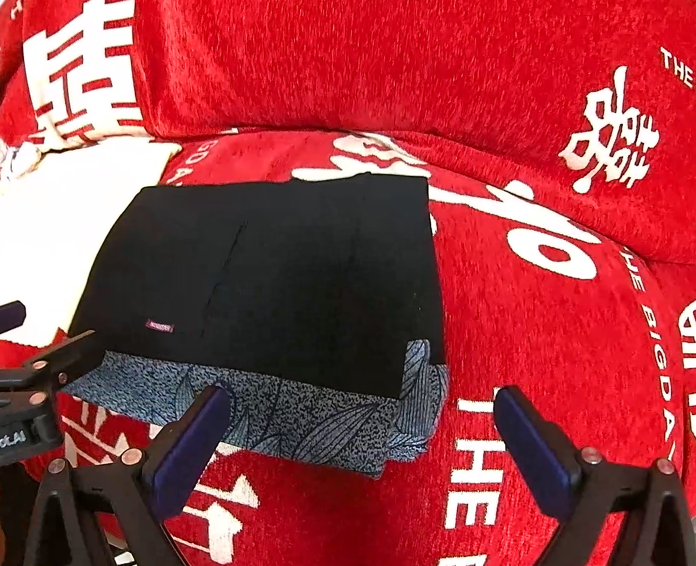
Of point (276, 149) and point (509, 64), the shallower in depth is point (509, 64).
Straight-line distance, point (457, 416) to point (276, 149): 35.5 cm.
Measured from the camera, the closer of point (162, 410) and point (367, 108) is point (162, 410).
The distance between the lens and point (509, 397) is 9.2 cm.
Point (457, 416) has a depth from the camera of 19.7 cm.
